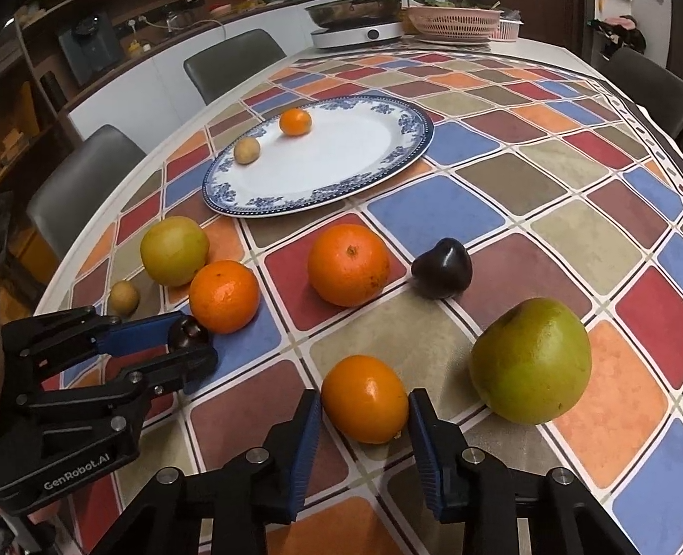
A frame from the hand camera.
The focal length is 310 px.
depth order the small orange at pixel (365,399) vs the spot at pixel (283,375) - farther: the spot at pixel (283,375)
est. distance the small orange at pixel (365,399) to the spot at pixel (414,342): 5 cm
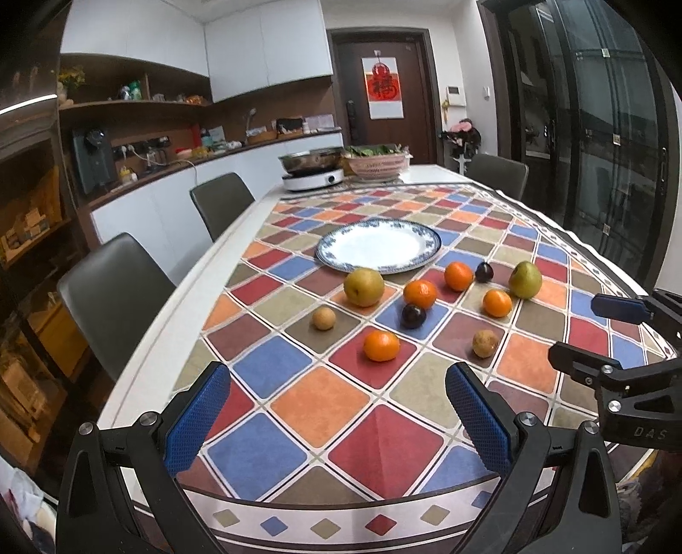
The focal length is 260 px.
depth order the green pear at pixel (524,279) vs the dining table at pixel (179,298) - farther: the dining table
est. distance the green pear at pixel (524,279) to the dark plum at pixel (414,316): 16 cm
